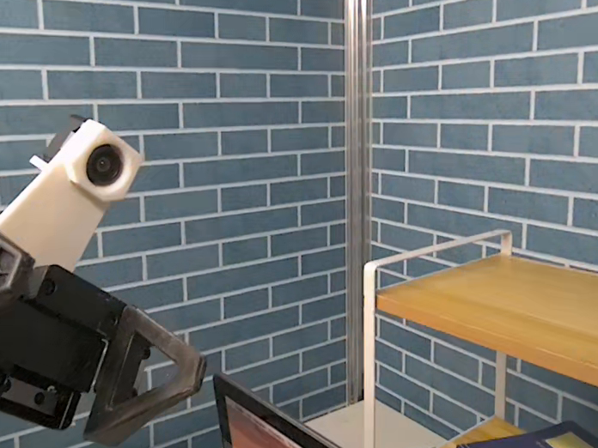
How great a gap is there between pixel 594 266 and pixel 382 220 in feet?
1.19

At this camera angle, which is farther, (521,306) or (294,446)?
(521,306)

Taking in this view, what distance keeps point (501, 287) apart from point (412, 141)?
0.47 meters

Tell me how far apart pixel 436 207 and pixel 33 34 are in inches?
24.98

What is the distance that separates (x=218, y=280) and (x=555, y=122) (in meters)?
0.52

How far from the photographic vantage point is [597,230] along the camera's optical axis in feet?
2.46

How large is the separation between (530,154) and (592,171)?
84 mm

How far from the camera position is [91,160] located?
29.0 cm

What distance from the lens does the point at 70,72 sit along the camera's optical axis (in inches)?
28.32

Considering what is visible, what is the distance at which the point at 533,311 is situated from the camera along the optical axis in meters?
0.47

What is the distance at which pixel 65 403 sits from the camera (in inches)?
10.80

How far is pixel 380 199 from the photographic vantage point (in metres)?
1.04

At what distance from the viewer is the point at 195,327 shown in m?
0.89

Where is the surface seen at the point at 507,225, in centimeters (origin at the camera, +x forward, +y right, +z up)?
(85.4, 29.3, 0.1)

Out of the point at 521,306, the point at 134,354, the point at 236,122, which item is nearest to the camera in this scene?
the point at 134,354

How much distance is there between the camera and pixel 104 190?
0.29 metres

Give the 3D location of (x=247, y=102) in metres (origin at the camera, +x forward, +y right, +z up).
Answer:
(0.886, -0.081, 0.176)

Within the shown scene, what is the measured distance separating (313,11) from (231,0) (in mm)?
159

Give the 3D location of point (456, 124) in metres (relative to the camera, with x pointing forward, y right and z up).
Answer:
(0.896, 0.236, 0.143)

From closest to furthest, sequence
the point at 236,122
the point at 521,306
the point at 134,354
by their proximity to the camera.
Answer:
the point at 134,354 → the point at 521,306 → the point at 236,122

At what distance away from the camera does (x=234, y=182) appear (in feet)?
2.93

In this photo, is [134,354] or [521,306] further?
[521,306]
